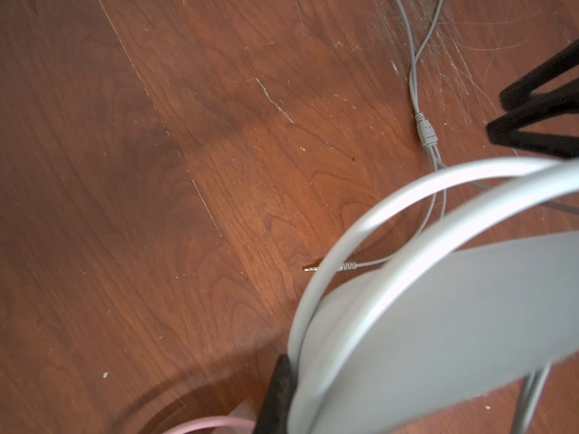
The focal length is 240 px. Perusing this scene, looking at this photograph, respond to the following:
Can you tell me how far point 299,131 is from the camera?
241 mm

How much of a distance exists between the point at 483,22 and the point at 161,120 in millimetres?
394

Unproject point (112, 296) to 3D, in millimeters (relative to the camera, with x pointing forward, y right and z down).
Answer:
(195, -139, 59)

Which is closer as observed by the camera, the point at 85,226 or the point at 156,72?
the point at 85,226

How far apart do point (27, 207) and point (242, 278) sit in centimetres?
17.0

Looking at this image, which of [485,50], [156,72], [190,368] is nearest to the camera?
[190,368]

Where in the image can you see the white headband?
[407, 264]

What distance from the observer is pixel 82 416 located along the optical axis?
7.15 inches

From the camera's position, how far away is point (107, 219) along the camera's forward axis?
202 mm

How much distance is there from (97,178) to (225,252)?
116mm

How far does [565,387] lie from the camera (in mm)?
262

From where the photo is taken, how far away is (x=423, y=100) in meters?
0.273

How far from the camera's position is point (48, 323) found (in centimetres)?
18.6

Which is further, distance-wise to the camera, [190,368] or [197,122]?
[197,122]

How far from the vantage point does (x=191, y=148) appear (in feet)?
0.724

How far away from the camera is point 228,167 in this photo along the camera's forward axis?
0.225 metres

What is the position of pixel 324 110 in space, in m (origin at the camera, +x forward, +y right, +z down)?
(0.249, 0.036, -0.100)

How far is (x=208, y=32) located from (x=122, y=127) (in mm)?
116
